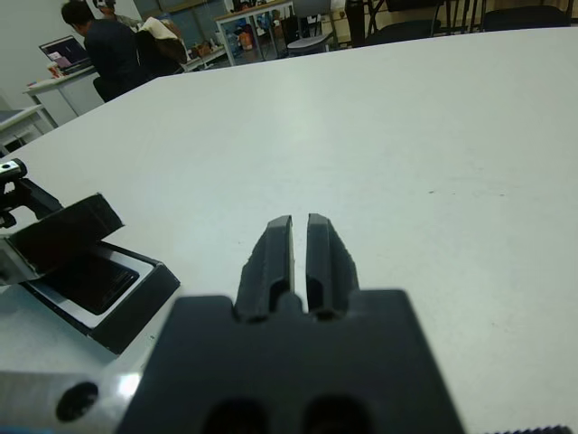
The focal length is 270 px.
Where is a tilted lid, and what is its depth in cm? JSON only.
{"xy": [62, 231], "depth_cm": 16.0}
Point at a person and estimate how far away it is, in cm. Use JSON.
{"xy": [107, 47], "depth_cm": 193.3}
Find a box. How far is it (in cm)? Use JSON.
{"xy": [136, 312], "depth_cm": 15.3}
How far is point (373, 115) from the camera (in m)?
0.296
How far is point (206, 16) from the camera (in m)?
4.529
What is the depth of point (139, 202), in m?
0.278
